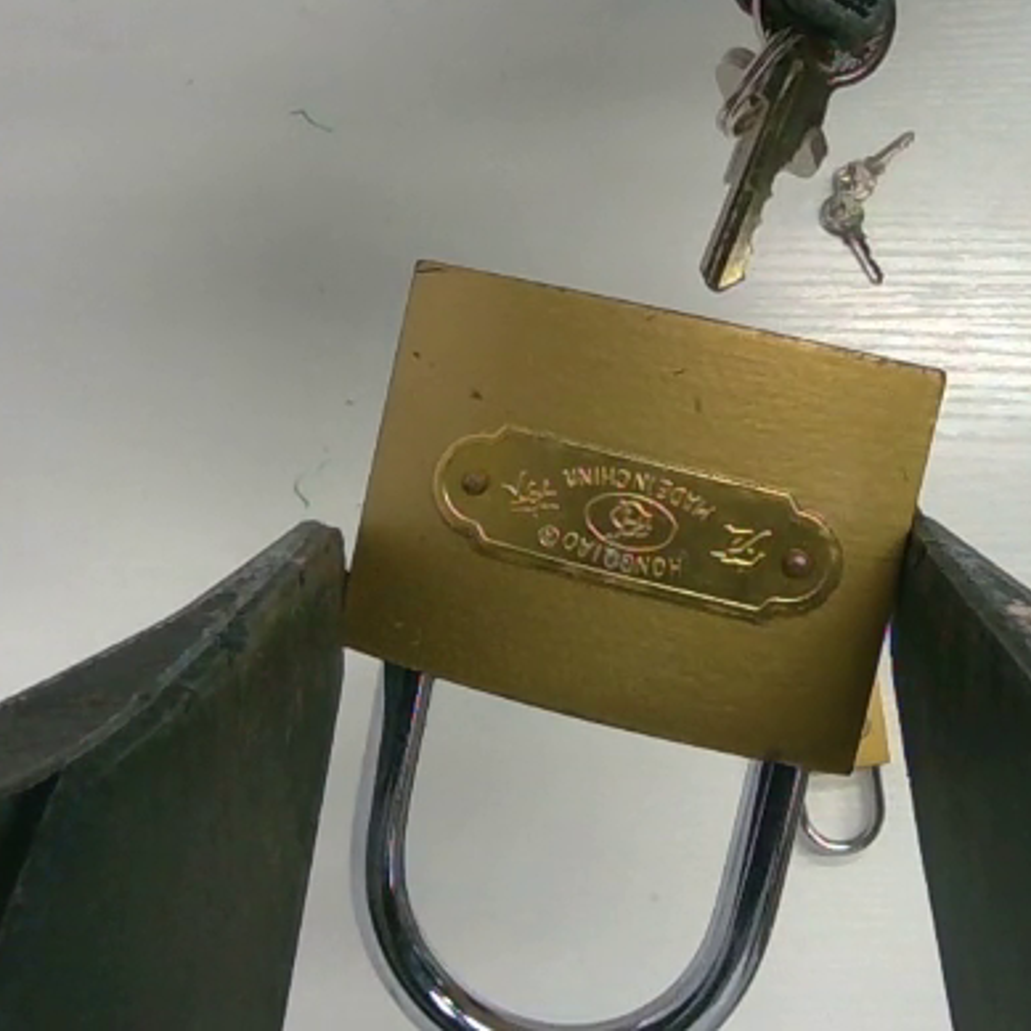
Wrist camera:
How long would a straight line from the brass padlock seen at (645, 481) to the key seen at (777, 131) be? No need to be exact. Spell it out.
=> forty-five millimetres
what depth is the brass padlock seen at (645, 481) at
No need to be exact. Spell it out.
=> one hundred thirty-four millimetres
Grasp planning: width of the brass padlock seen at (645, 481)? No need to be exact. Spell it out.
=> sixty-three millimetres
